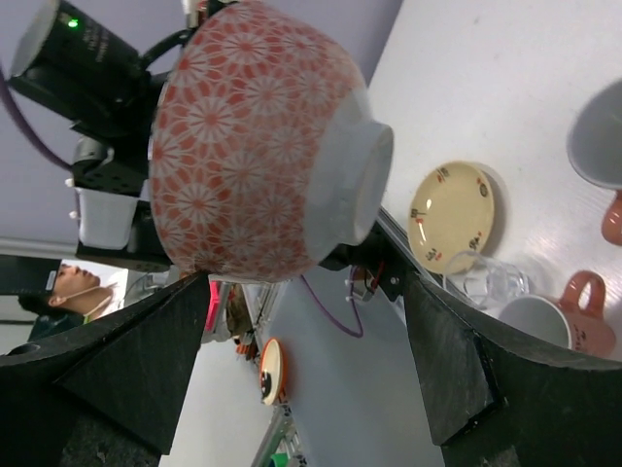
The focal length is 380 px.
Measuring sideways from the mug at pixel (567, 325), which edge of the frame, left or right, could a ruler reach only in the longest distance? Left.
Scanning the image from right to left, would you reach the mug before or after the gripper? Before.
